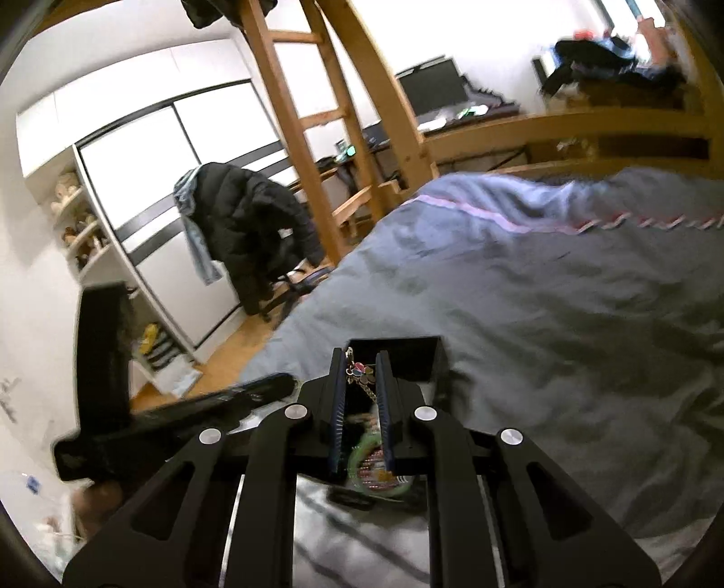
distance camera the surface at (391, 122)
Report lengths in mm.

717mm

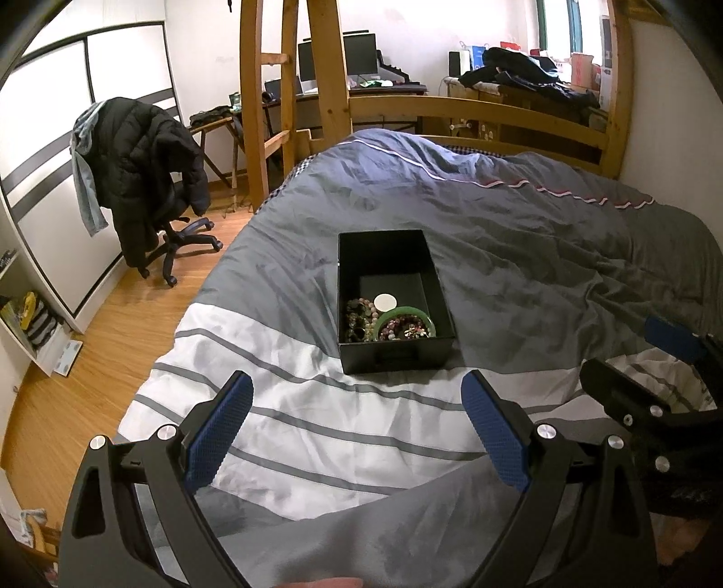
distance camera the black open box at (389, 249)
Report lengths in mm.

388mm

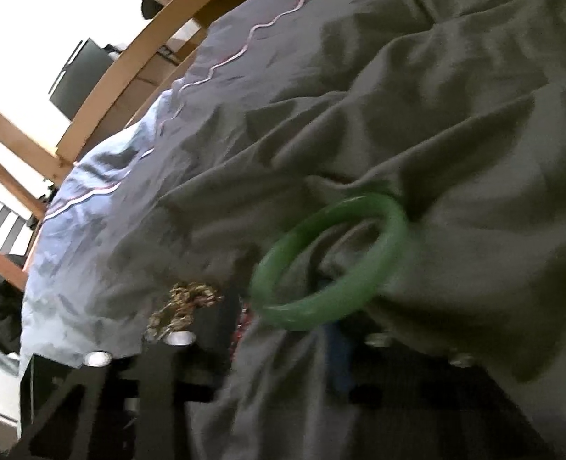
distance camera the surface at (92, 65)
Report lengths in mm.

1232mm

